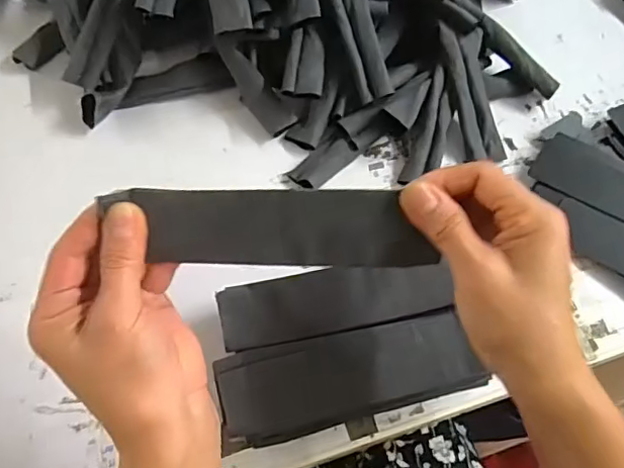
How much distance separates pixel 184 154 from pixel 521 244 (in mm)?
381

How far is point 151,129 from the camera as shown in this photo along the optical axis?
0.58 meters

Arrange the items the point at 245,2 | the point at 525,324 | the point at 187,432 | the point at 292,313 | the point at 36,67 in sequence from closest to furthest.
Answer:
the point at 525,324 → the point at 187,432 → the point at 292,313 → the point at 245,2 → the point at 36,67

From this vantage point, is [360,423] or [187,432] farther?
[360,423]

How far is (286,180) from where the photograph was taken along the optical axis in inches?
21.27

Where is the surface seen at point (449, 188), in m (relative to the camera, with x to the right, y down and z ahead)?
(0.075, -0.025, 0.302)

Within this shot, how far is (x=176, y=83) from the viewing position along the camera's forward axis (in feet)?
1.98

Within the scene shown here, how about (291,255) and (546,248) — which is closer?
(546,248)

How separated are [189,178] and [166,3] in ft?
0.55

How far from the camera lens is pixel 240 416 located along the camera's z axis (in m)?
0.39

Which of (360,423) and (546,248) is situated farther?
(360,423)

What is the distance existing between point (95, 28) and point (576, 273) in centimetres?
52.3

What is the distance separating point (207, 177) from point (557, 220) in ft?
1.18

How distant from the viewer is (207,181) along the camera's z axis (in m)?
0.55

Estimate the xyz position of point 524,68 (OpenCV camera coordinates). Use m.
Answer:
(0.218, -0.171, 0.557)

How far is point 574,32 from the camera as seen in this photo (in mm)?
628

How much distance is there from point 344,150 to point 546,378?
0.32 meters

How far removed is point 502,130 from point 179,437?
1.388 ft

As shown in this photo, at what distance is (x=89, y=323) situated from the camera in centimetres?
29.6

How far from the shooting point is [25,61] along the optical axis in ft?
2.06

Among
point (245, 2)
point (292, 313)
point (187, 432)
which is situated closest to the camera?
point (187, 432)

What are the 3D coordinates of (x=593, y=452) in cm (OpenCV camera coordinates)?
(14.2, 11.0, 28.2)

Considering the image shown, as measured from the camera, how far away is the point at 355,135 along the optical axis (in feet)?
1.78
